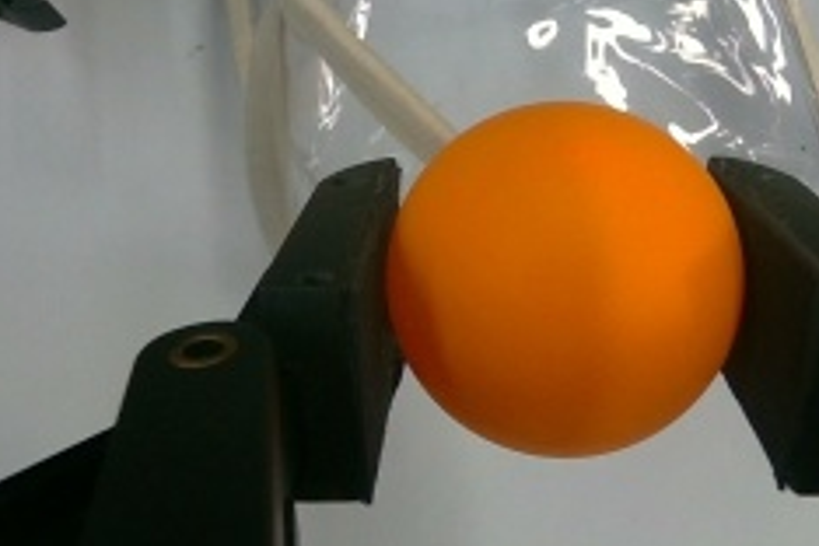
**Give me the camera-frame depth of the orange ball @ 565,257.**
3.3 in

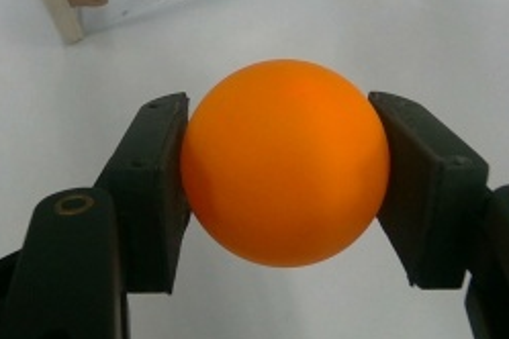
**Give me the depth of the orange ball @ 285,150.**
3.3 in

